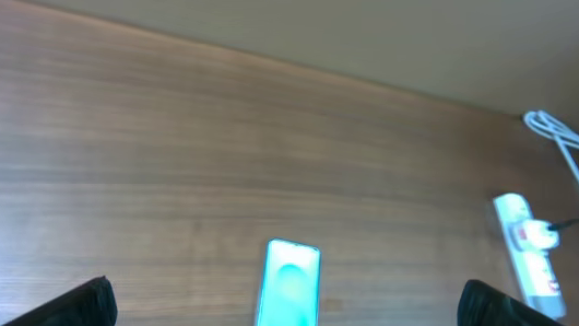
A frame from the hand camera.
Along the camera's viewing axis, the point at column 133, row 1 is forty-eight centimetres out.
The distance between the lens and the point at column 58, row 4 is forty-seven centimetres.
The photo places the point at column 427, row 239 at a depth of fifty-four centimetres.
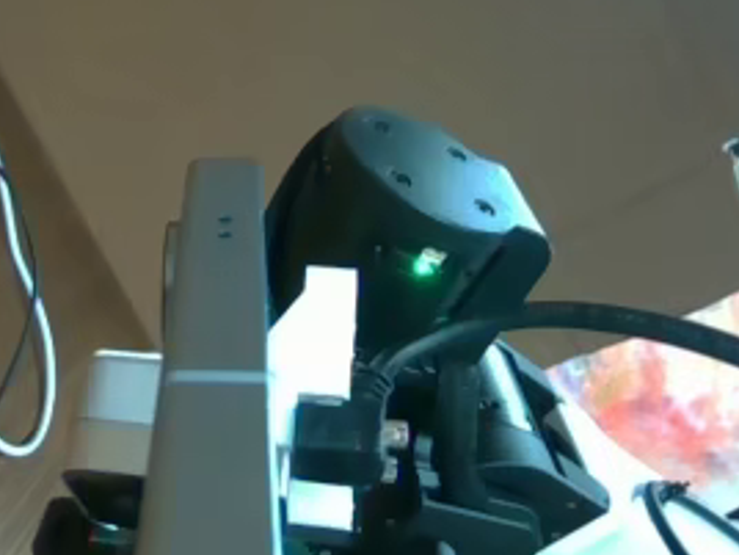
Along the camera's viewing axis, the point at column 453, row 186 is twenty-five centimetres out.
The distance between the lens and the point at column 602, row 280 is one hundred three centimetres.
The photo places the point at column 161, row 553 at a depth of seven centimetres.
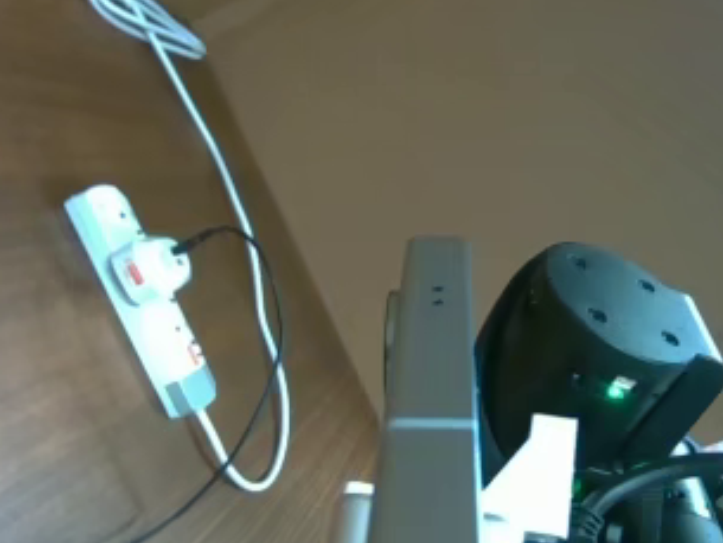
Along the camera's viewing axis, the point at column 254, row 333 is eighty-five centimetres out.
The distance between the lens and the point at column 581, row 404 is twenty-two centimetres.
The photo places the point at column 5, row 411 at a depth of fifty-one centimetres.
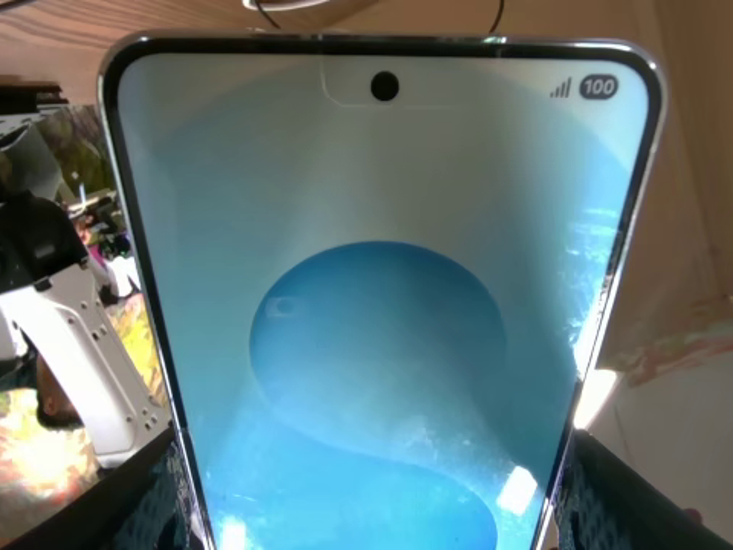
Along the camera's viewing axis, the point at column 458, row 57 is six centimetres out.
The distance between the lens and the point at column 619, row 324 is ninety-six centimetres.
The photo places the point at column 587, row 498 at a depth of seven centimetres.
